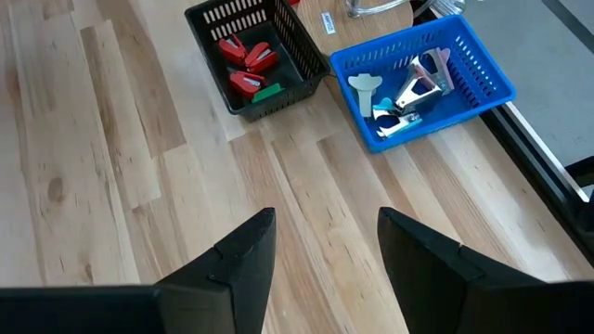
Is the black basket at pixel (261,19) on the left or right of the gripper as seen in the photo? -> left
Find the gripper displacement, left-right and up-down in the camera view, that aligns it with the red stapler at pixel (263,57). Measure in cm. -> left: 5.9 cm, up: 5.3 cm
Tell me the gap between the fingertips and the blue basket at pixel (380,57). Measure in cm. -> roughly 27.6 cm
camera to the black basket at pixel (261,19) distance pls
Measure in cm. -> roughly 38.4 cm
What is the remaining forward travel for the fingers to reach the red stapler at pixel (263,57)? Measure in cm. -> roughly 29.1 cm
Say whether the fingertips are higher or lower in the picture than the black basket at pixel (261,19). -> lower
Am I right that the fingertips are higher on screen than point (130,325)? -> yes
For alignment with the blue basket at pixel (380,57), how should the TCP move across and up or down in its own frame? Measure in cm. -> right: 7.6 cm, up: 5.3 cm
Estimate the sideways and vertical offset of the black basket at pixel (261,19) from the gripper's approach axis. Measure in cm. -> left: 6.4 cm, up: 9.7 cm
